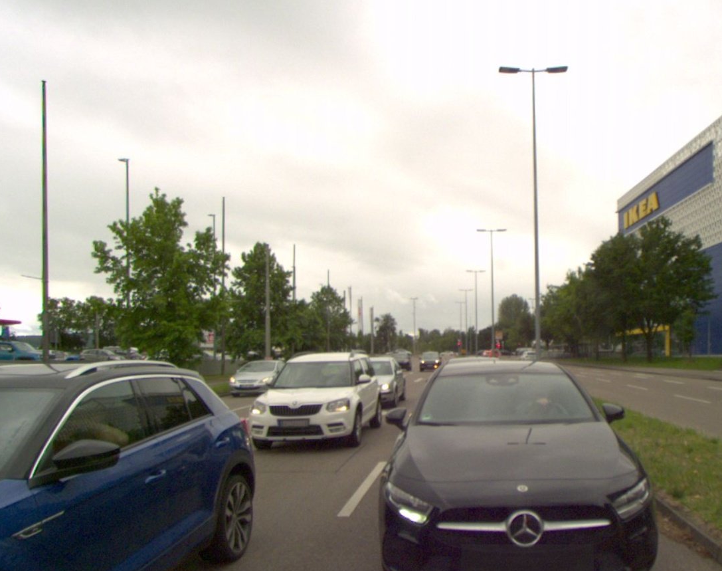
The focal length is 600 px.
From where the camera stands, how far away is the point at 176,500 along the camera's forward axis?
386cm

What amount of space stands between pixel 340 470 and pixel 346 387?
314 cm

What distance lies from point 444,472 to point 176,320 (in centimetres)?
3221

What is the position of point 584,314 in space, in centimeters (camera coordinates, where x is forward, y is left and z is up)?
(6937, -2700, -346)

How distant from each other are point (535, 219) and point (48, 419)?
69.6 ft

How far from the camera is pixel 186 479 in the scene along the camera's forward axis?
4.04m

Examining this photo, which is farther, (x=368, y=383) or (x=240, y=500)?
(x=368, y=383)

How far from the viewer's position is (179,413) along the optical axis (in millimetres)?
4520

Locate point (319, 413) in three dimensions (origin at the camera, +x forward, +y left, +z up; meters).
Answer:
(9.69, 0.60, -2.06)

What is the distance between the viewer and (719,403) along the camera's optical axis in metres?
16.7

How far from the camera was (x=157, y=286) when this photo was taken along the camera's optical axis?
34.2 m

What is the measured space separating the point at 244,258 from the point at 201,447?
4686 centimetres

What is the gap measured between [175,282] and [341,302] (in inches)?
1675

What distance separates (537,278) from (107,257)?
73.1 ft

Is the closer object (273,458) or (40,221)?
(273,458)

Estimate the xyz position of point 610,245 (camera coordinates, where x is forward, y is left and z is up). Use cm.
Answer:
(6761, -2923, 464)

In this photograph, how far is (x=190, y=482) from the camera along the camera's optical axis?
159 inches

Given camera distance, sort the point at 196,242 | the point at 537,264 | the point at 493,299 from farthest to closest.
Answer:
the point at 493,299, the point at 196,242, the point at 537,264

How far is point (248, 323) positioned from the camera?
161ft

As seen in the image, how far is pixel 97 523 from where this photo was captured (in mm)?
3048

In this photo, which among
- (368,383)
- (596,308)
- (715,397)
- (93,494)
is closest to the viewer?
(93,494)

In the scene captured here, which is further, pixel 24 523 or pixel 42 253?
pixel 42 253

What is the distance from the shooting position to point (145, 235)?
33.6m
